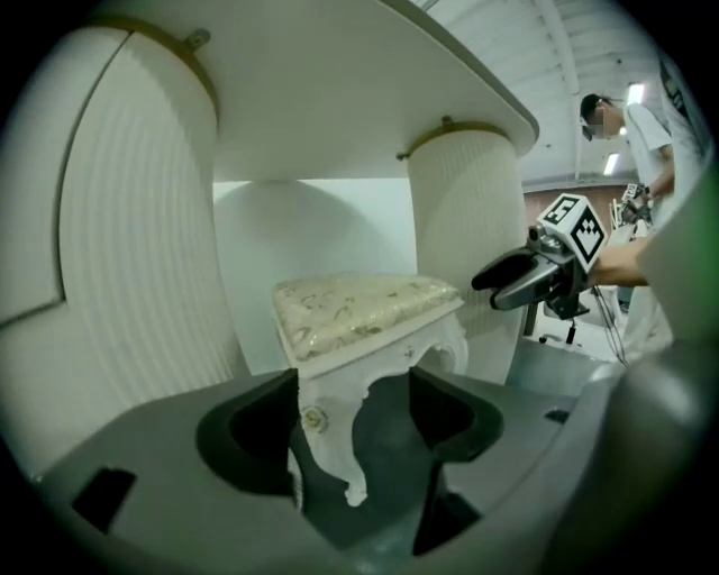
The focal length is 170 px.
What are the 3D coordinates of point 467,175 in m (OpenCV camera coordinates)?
(0.216, -0.222, 0.267)

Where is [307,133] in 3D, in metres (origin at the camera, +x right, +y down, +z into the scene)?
(-0.105, -0.315, 0.267)

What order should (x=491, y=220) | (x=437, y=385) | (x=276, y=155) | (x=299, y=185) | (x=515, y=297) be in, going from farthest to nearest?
(x=299, y=185), (x=276, y=155), (x=491, y=220), (x=515, y=297), (x=437, y=385)

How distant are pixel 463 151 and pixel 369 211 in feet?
1.18

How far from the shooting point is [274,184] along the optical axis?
1.428 ft

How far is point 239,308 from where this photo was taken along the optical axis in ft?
1.56

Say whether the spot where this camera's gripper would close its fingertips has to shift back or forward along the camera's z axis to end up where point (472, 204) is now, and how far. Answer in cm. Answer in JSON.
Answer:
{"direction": "forward", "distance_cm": 17.0}

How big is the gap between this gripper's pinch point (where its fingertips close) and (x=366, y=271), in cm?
53.1

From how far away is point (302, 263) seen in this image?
52.6 cm

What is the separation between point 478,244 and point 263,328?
0.65m

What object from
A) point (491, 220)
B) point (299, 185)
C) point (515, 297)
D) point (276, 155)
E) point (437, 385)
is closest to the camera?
point (437, 385)

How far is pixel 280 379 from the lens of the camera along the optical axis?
6.9cm

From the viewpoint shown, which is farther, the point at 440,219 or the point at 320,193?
the point at 320,193

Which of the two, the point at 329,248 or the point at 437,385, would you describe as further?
the point at 329,248

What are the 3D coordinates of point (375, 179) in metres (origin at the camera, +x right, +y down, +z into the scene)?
(0.059, -0.381, 0.534)

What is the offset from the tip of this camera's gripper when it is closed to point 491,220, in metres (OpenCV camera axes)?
(0.242, -0.180, 0.151)

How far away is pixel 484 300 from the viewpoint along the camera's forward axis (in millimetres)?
303

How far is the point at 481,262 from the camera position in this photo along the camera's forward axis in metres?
0.29

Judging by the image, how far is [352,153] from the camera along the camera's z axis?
0.36 metres

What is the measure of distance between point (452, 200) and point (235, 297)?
64.2cm

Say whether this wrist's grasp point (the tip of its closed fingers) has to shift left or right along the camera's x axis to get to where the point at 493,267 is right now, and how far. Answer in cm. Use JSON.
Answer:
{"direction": "right", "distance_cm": 21.0}

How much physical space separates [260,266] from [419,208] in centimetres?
48.3

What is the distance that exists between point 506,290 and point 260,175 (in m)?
0.60

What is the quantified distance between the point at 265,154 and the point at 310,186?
192 mm

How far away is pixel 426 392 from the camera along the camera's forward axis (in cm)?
7.1

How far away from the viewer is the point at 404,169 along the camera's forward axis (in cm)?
46.1
